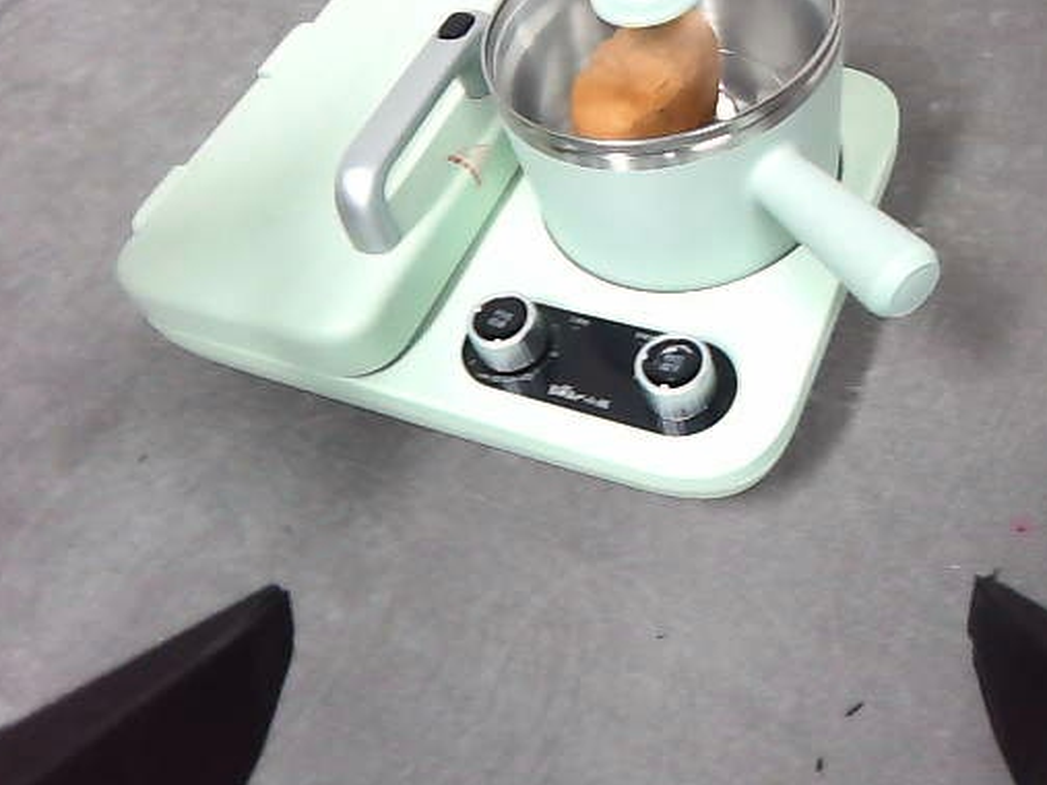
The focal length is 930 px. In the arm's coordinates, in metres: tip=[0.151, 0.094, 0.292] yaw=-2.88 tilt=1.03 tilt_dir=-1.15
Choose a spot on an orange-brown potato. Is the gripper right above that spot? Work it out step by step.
Orange-brown potato: pixel (647, 79)
Going straight down, the gripper lands: below the picture
Gap right in the picture ≈ -0.025 m
Gap up in the picture ≈ 0.294 m
Picture right, in the arm's axes = (cos(yaw), sin(yaw)) = (cos(-2.88), sin(-2.88)) = (-0.966, -0.259)
Picture up, in the arm's axes = (-sin(yaw), cos(yaw)) = (0.259, -0.966)
Move = gap right × picture right + gap up × picture up = -0.025 × (-0.966, -0.259) + 0.294 × (0.259, -0.966) = (0.100, -0.278) m
Goal = tip + move = (0.151, 0.094) + (0.100, -0.278) = (0.251, -0.184) m
Distance to move = √(0.100² + (-0.278)²) = 0.295 m
Lined up (within 0.02 m)? 0.295 ≥ 0.02, so no
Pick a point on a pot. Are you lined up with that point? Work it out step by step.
Pot: pixel (676, 207)
Going straight down, the gripper lands: below the picture
Gap right in the picture ≈ -0.020 m
Gap up in the picture ≈ 0.243 m
Picture right, in the arm's axes = (cos(yaw), sin(yaw)) = (cos(-2.88), sin(-2.88)) = (-0.966, -0.259)
Picture up, in the arm's axes = (-sin(yaw), cos(yaw)) = (0.259, -0.966)
Move = gap right × picture right + gap up × picture up = -0.020 × (-0.966, -0.259) + 0.243 × (0.259, -0.966) = (0.082, -0.230) m
Goal = tip + move = (0.151, 0.094) + (0.082, -0.230) = (0.233, -0.136) m
Distance to move = √(0.082² + (-0.230)²) = 0.244 m
Lined up (within 0.02 m)? 0.244 ≥ 0.02, so no
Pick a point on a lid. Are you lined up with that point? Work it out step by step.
Lid: pixel (663, 1)
Going straight down, the gripper lands: below the picture
Gap right in the picture ≈ -0.011 m
Gap up in the picture ≈ 0.296 m
Picture right, in the arm's axes = (cos(yaw), sin(yaw)) = (cos(-2.88), sin(-2.88)) = (-0.966, -0.259)
Picture up, in the arm's axes = (-sin(yaw), cos(yaw)) = (0.259, -0.966)
Move = gap right × picture right + gap up × picture up = -0.011 × (-0.966, -0.259) + 0.296 × (0.259, -0.966) = (0.087, -0.283) m
Goal = tip + move = (0.151, 0.094) + (0.087, -0.283) = (0.238, -0.189) m
Distance to move = √(0.087² + (-0.283)²) = 0.296 m
Lined up (within 0.02 m)? 0.296 ≥ 0.02, so no
